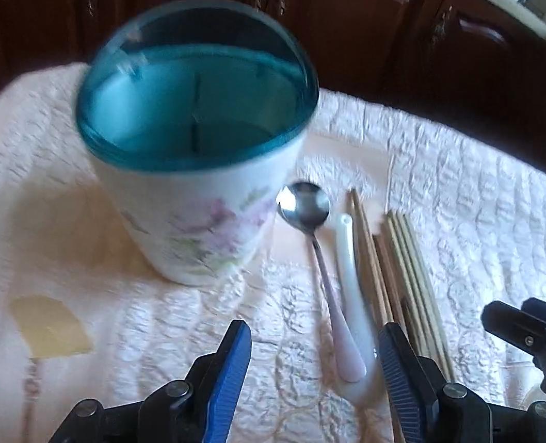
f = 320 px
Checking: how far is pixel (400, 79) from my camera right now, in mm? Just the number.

749

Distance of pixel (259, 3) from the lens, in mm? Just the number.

592

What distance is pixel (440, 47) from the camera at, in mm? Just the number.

659

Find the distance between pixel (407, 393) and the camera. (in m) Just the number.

0.073

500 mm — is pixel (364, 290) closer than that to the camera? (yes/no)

yes

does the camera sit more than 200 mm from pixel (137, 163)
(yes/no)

no

